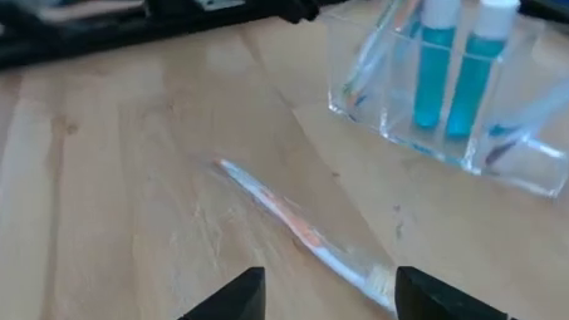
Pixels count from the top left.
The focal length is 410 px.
Q1. Is the toothbrush near column 373, row 284 found on the right side of the jaws from the camera's view?
A1. yes

Q2. What is the projected distance from the fingertips to the toothbrush near column 373, row 284 along the approach direction?
A2. 9.7 centimeters

Q3. In the gripper's frame, what's the up/down move from the current aim to the toothbrush near column 373, row 284?
A3. 5.7 centimeters down

